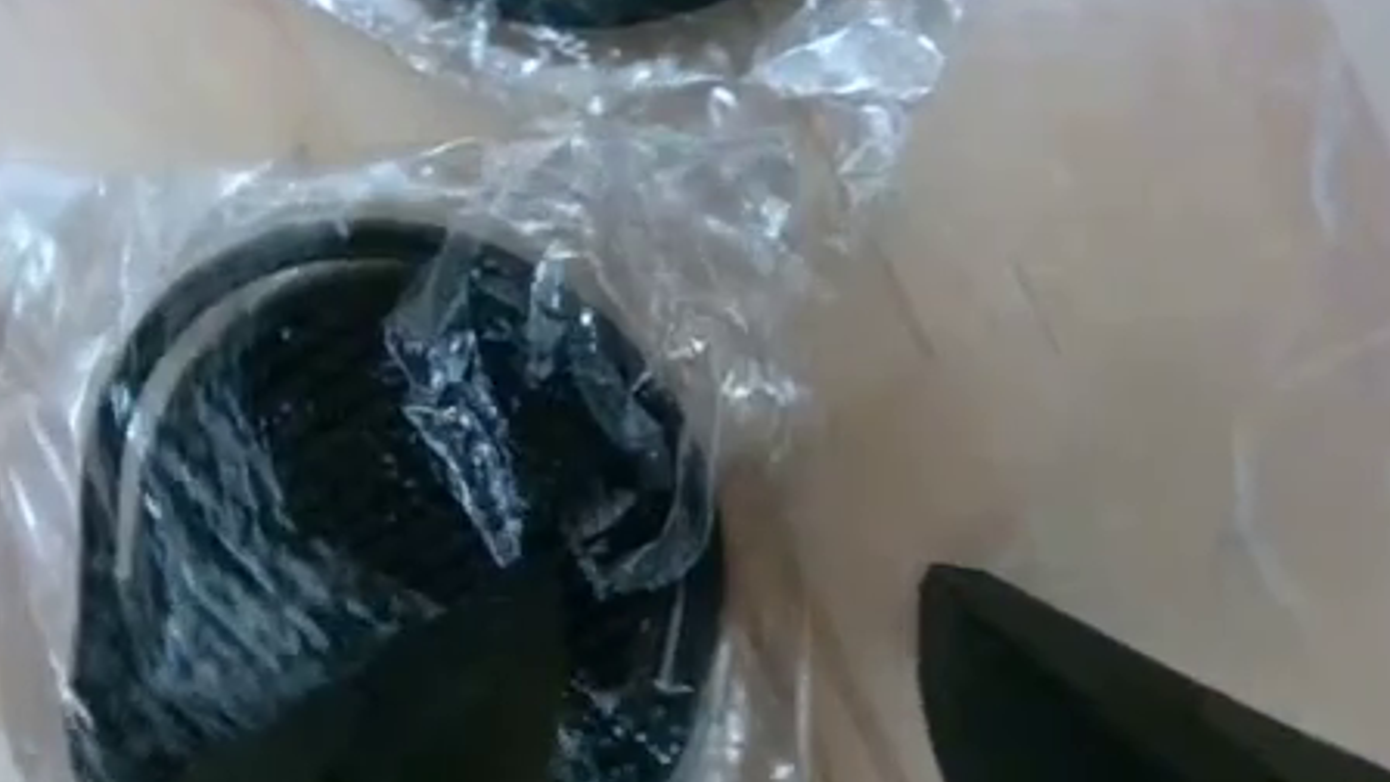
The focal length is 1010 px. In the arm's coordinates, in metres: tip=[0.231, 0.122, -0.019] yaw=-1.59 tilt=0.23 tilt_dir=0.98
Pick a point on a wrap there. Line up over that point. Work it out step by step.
Wrap there: pixel (631, 529)
Where the gripper would land: (744, 595)
Error right in the picture ≈ -0.009 m
Error up in the picture ≈ 0.012 m
Picture right, in the arm's axes = (cos(yaw), sin(yaw)) = (cos(-1.59), sin(-1.59)) = (-0.019, -1.000)
Picture up, in the arm's axes = (-sin(yaw), cos(yaw)) = (1.000, -0.019)
Move = error right * picture right + error up * picture up = -0.009 * (-0.019, -1.000) + 0.012 * (1.000, -0.019) = (0.012, 0.009) m
New position = tip + move = (0.231, 0.122) + (0.012, 0.009) = (0.243, 0.131) m
Distance to move = sqrt(0.012^2 + 0.009^2) = 0.015 m
Lined up to begin with (within 0.02 m)? 0.015 < 0.02, so yes
